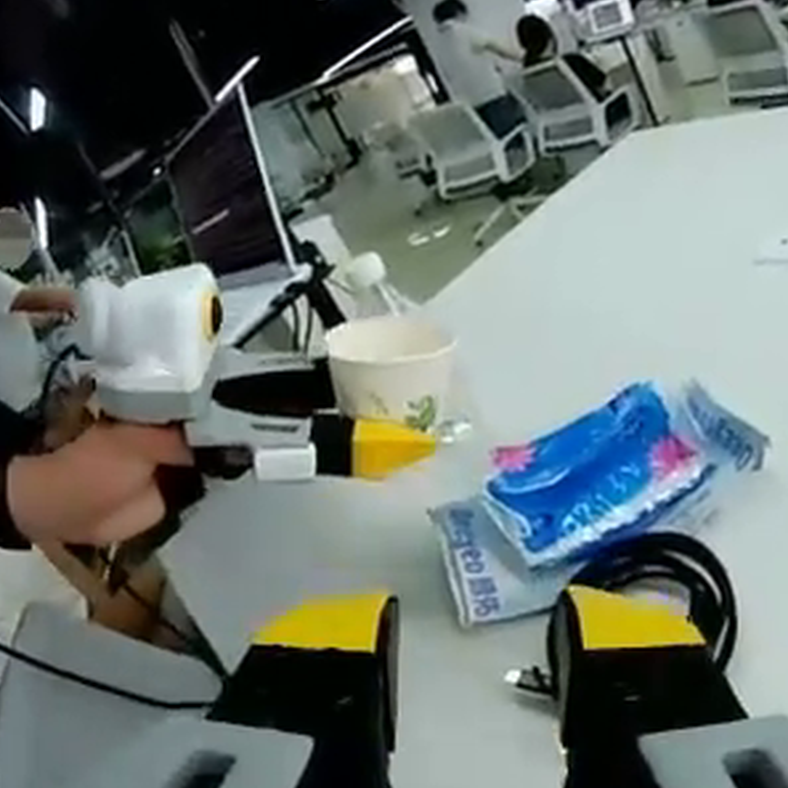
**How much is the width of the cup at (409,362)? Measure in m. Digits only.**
0.063

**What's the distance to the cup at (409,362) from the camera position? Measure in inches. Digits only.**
10.9

